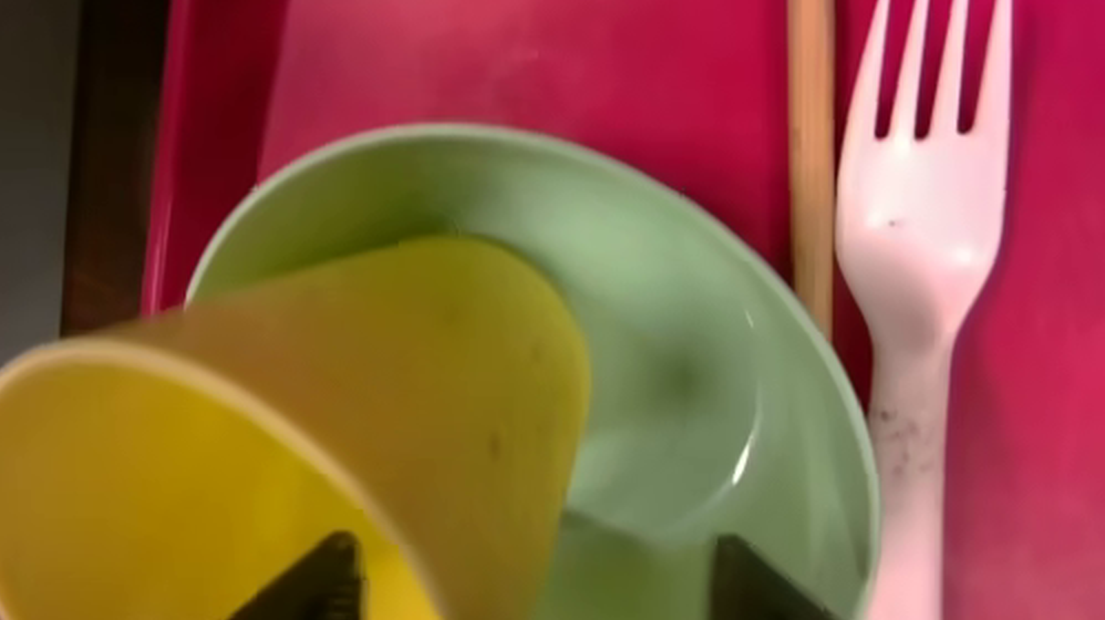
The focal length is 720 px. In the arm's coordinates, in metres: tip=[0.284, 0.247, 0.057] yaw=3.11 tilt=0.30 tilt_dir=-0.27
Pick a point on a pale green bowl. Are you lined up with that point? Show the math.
Pale green bowl: pixel (694, 350)
Spot straight below the gripper: (532, 567)
Error right in the image ≈ 0.016 m
Error up in the image ≈ 0.008 m
Image right, in the arm's axes = (cos(yaw), sin(yaw)) = (cos(3.11), sin(3.11)) = (-1.000, 0.032)
Image up, in the arm's axes = (-sin(yaw), cos(yaw)) = (-0.032, -1.000)
Move = error right · image right + error up · image up = 0.016 · (-1.000, 0.032) + 0.008 · (-0.032, -1.000) = (-0.016, -0.007) m
Goal = tip + move = (0.284, 0.247) + (-0.016, -0.007) = (0.268, 0.240) m
Distance to move = √((-0.016)² + (-0.007)²) = 0.017 m
Lined up (within 0.02 m)? 0.017 < 0.02, so yes
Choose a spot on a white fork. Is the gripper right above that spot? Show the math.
White fork: pixel (920, 171)
Spot straight below the gripper: (532, 567)
Error right in the image ≈ 0.050 m
Error up in the image ≈ 0.046 m
Image right, in the arm's axes = (cos(yaw), sin(yaw)) = (cos(3.11), sin(3.11)) = (-1.000, 0.032)
Image up, in the arm's axes = (-sin(yaw), cos(yaw)) = (-0.032, -1.000)
Move = error right · image right + error up · image up = 0.050 · (-1.000, 0.032) + 0.046 · (-0.032, -1.000) = (-0.051, -0.044) m
Goal = tip + move = (0.284, 0.247) + (-0.051, -0.044) = (0.233, 0.203) m
Distance to move = √((-0.051)² + (-0.044)²) = 0.067 m
Lined up (within 0.02 m)? 0.067 ≥ 0.02, so no
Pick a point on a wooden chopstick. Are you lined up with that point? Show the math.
Wooden chopstick: pixel (809, 87)
Spot straight below the gripper: (532, 567)
Error right in the image ≈ 0.030 m
Error up in the image ≈ 0.059 m
Image right, in the arm's axes = (cos(yaw), sin(yaw)) = (cos(3.11), sin(3.11)) = (-1.000, 0.032)
Image up, in the arm's axes = (-sin(yaw), cos(yaw)) = (-0.032, -1.000)
Move = error right · image right + error up · image up = 0.030 · (-1.000, 0.032) + 0.059 · (-0.032, -1.000) = (-0.032, -0.058) m
Goal = tip + move = (0.284, 0.247) + (-0.032, -0.058) = (0.252, 0.189) m
Distance to move = √((-0.032)² + (-0.058)²) = 0.066 m
Lined up (within 0.02 m)? 0.066 ≥ 0.02, so no
